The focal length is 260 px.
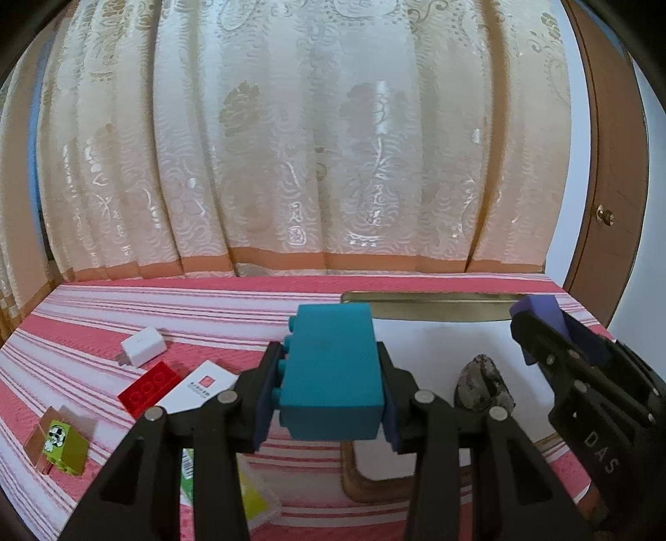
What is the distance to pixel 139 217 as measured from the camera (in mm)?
322

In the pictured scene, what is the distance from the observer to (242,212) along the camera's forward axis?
0.367m

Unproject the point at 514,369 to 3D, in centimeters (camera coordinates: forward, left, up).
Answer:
(21.5, -21.0, -9.5)

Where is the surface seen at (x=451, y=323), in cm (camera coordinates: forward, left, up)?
(28.9, -15.7, -4.9)

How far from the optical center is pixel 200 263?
378 millimetres

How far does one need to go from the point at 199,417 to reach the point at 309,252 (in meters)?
0.340

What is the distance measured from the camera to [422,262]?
425 millimetres

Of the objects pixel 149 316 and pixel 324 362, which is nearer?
pixel 324 362

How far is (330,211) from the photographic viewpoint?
36.9 cm

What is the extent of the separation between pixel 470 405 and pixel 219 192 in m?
0.416

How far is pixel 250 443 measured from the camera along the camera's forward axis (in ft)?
0.210

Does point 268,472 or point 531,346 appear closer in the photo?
point 531,346

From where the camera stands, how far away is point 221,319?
30.0 cm

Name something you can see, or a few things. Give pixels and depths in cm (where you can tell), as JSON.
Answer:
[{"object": "striped desk", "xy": [83, 308]}, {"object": "metal tray", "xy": [416, 310], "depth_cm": 28.3}, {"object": "teal building block", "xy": [333, 375], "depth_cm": 9.3}, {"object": "white charger", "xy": [144, 346], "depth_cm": 21.5}]

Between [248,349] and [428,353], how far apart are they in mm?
192

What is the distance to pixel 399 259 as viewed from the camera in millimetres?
414

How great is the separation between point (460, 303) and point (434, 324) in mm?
42

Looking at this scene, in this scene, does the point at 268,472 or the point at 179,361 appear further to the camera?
the point at 179,361
